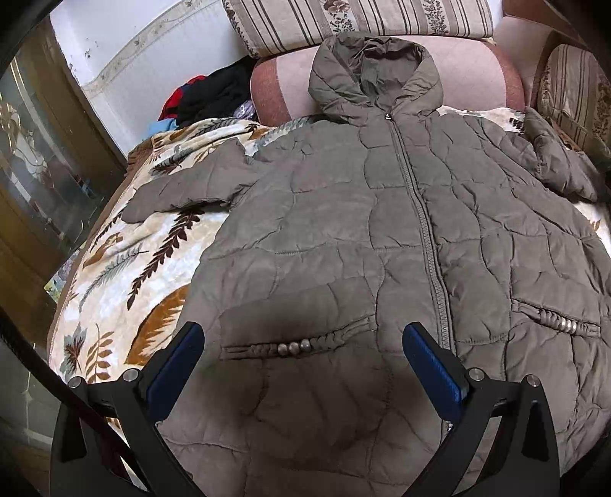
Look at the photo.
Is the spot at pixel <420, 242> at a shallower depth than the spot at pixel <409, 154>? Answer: yes
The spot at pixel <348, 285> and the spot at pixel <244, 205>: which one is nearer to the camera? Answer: the spot at pixel <348, 285>
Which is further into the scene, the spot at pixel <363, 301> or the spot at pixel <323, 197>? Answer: the spot at pixel <323, 197>
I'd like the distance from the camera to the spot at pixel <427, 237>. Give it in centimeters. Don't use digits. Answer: twenty centimetres
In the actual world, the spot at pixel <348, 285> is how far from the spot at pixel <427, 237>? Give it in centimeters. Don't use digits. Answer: nine centimetres
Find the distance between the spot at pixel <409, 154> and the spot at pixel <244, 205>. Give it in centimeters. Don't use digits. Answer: twenty-four centimetres
